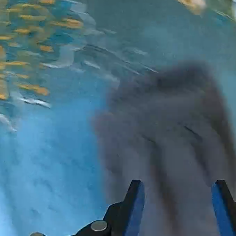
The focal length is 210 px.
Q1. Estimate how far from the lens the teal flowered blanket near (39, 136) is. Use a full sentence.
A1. By my estimate, the teal flowered blanket near (39, 136) is 0.175 m from the camera.

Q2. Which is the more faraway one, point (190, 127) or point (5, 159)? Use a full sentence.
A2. Measured from the camera, the farther of point (190, 127) and point (5, 159) is point (190, 127).

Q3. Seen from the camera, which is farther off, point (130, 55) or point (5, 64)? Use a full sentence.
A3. Of point (130, 55) and point (5, 64), the more remote from the camera is point (130, 55).

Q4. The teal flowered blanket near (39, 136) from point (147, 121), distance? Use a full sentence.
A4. As the crow flies, the teal flowered blanket near (39, 136) to point (147, 121) is 0.108 m.

